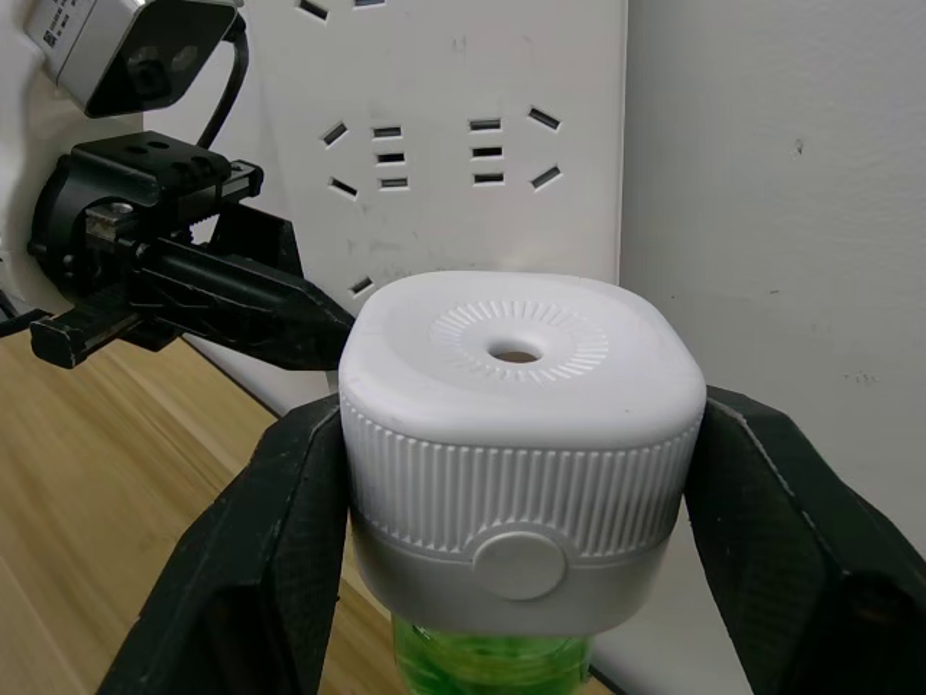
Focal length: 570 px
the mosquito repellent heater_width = 4.9 cm
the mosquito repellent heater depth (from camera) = 7.2 cm
